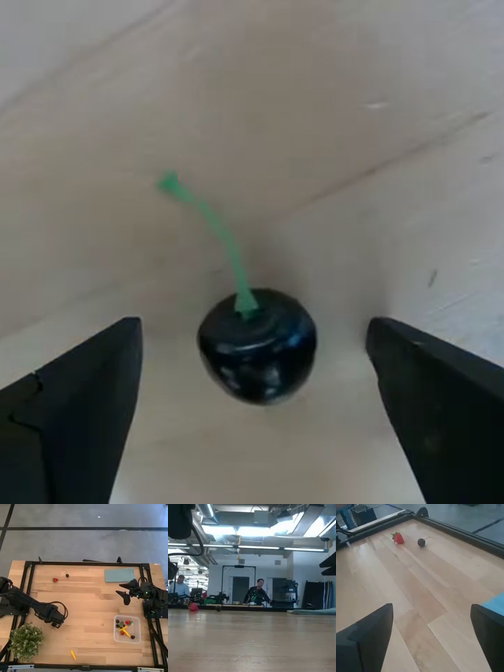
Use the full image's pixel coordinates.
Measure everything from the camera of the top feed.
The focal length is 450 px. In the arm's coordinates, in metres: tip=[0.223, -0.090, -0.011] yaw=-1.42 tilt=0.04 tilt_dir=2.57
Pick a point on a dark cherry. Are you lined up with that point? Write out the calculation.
Dark cherry: at (258, 345)
Spot straight below the gripper: (246, 335)
Error right in the image ≈ 0.002 m
Error up in the image ≈ 0.002 m
Image right, in the arm's axes = (cos(yaw), sin(yaw)) = (cos(-1.42), sin(-1.42)) = (0.150, -0.989)
Image up, in the arm's axes = (-sin(yaw), cos(yaw)) = (0.989, 0.150)
Move = error right × image right + error up × image up = 0.002 × (0.150, -0.989) + 0.002 × (0.989, 0.150) = (0.002, -0.002) m
Target = tip + move = (0.223, -0.090) + (0.002, -0.002) = (0.225, -0.092) m
Distance to move = √(0.002² + (-0.002)²) = 0.003 m
Lined up (within 0.02 m)? 0.003 < 0.02, so yes
